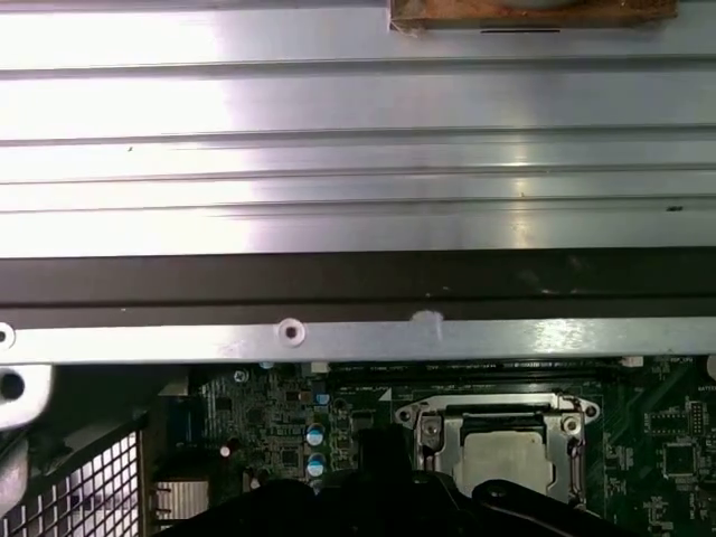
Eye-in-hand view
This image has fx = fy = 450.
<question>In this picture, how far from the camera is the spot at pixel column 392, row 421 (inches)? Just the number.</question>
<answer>8.7</answer>
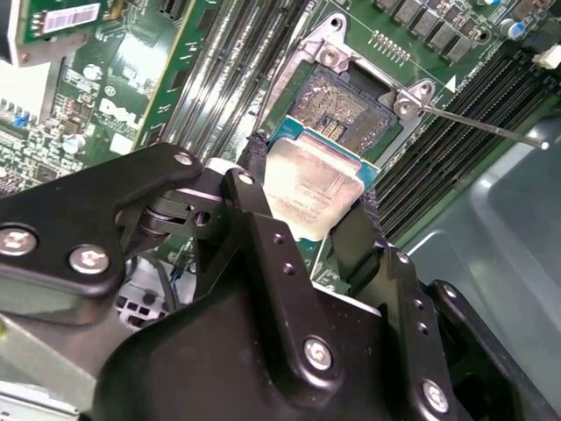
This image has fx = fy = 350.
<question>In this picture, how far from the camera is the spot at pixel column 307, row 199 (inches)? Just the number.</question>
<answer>5.9</answer>
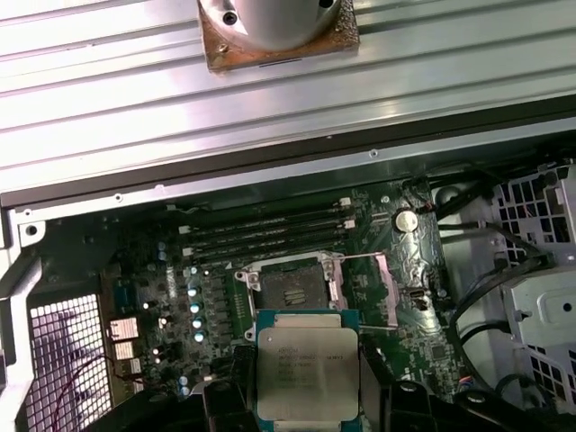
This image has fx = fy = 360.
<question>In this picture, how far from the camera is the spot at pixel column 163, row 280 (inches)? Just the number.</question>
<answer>13.1</answer>
